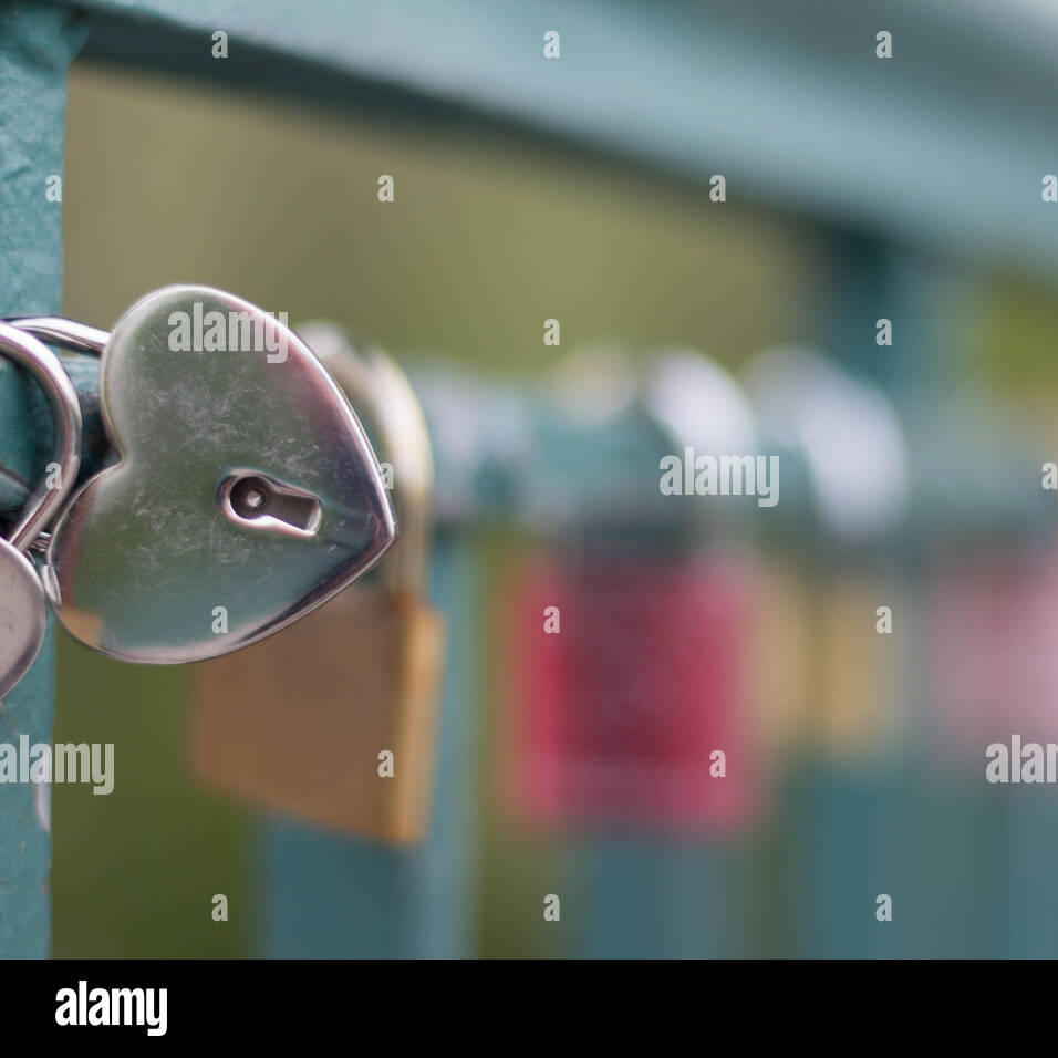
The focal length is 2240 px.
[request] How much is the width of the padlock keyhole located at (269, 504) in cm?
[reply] It's about 0.5 cm across.
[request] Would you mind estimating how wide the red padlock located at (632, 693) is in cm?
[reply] 4.0 cm
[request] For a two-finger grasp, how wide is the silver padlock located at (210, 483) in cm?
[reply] Somewhere near 3.9 cm.
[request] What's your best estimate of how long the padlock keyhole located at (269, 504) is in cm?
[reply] My estimate is 1.1 cm.
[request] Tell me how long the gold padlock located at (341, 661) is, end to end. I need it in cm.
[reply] Around 5.7 cm, longest side.
